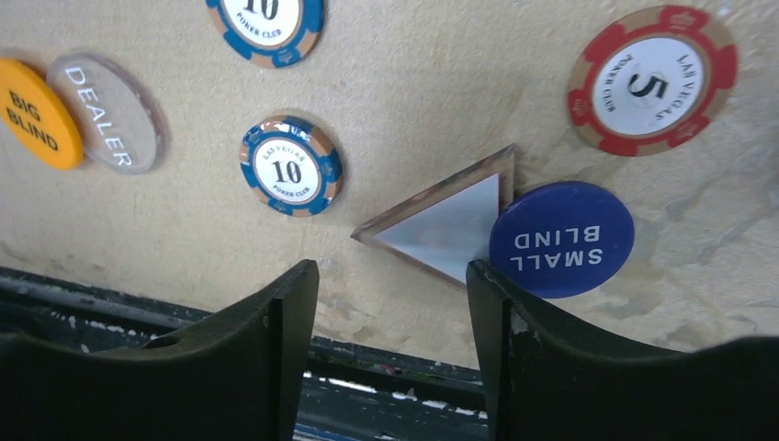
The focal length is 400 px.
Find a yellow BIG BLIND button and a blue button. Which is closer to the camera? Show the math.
Yellow BIG BLIND button: pixel (36, 117), depth ≈ 16.6 cm
Blue button: pixel (563, 231), depth ≈ 12.9 cm
Depths: 12.9 < 16.6
Closer to the camera: blue button
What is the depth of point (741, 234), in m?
0.12
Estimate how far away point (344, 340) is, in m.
0.21
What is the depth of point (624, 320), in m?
0.16
